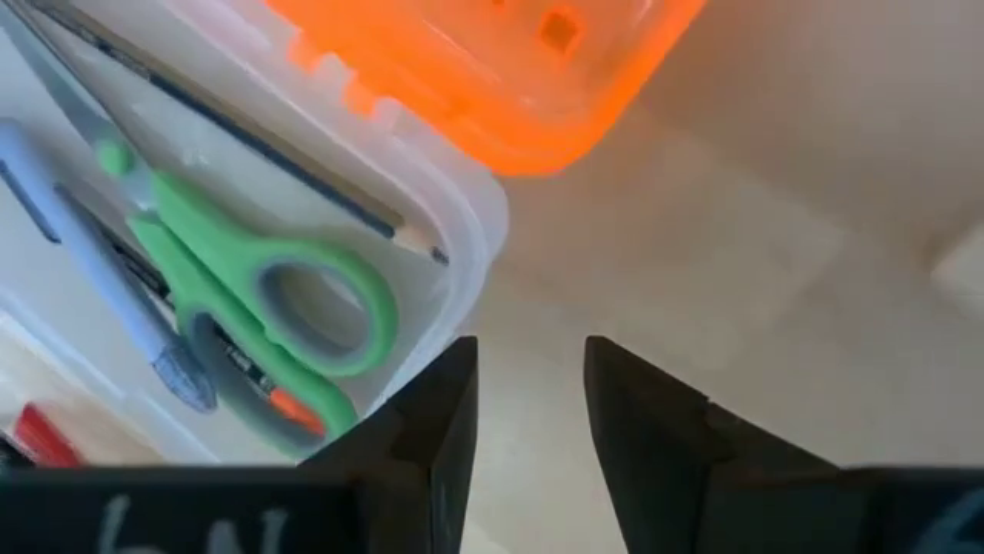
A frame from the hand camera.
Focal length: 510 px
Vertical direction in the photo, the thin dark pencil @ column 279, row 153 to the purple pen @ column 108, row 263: down.
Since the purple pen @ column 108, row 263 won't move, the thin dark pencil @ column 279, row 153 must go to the left in the image to meet it.
